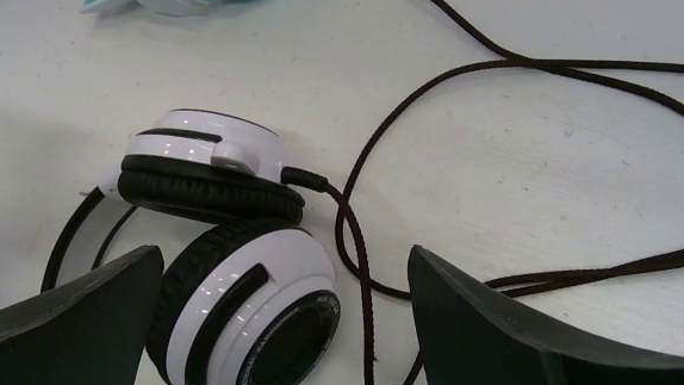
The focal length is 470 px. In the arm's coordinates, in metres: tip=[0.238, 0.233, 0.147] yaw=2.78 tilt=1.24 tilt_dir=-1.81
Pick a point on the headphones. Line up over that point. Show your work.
Headphones: pixel (246, 321)
Spot straight below the gripper: (368, 306)
Gap right in the image ≈ -0.034 m
Gap up in the image ≈ -0.014 m
Image right, in the arm's axes = (cos(yaw), sin(yaw)) = (cos(2.78), sin(2.78)) = (-0.935, 0.354)
Image up, in the arm's axes = (-sin(yaw), cos(yaw)) = (-0.354, -0.935)
Move = gap right × image right + gap up × image up = -0.034 × (-0.935, 0.354) + (-0.014) × (-0.354, -0.935) = (0.037, 0.001) m
Target = tip + move = (0.238, 0.233) + (0.037, 0.001) = (0.275, 0.234) m
Length of the move = √(0.037² + 0.001²) = 0.037 m
Already lined up (within 0.02 m)? 0.037 ≥ 0.02, so no
